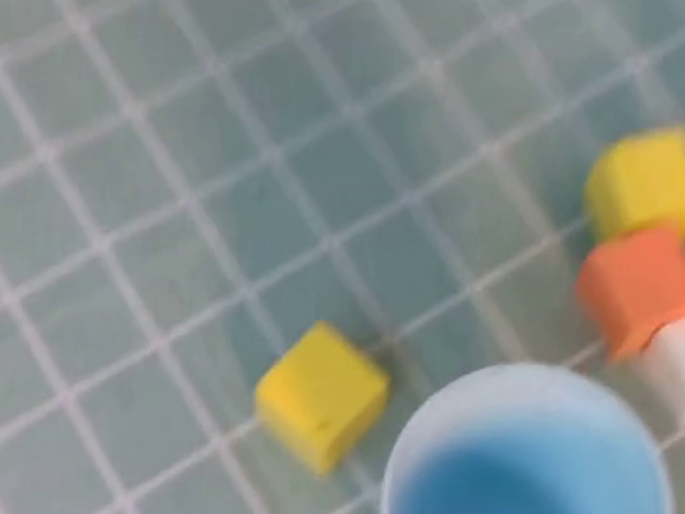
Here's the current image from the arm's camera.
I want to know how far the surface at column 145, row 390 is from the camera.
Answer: Around 438mm.
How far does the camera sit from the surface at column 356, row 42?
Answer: Around 502mm.
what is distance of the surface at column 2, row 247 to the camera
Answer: I'd say 463mm.
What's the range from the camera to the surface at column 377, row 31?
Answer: Close to 504mm.
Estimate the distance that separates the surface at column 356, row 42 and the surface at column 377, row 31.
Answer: Just about 11mm.
